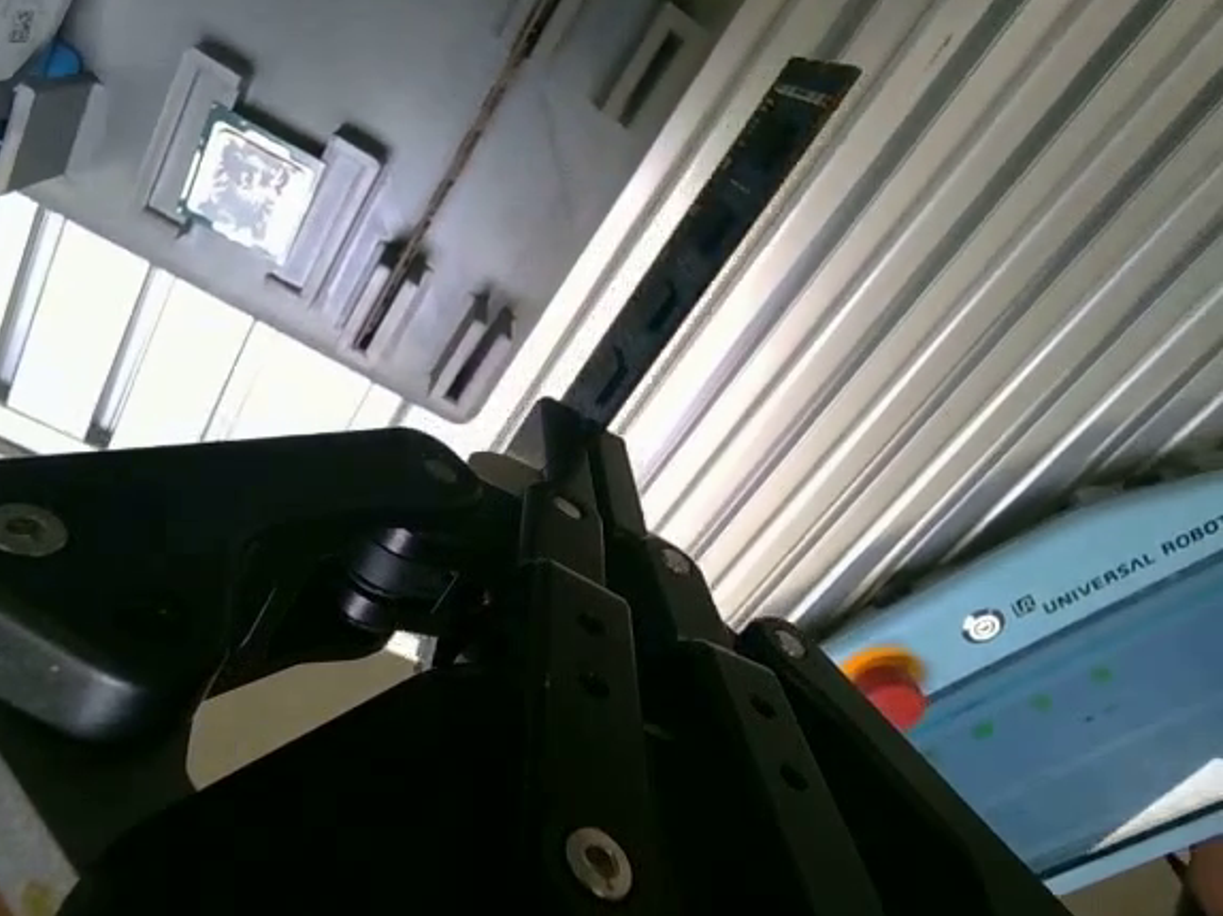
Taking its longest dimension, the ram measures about 7.2 centimetres.
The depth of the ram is 14.8 centimetres.
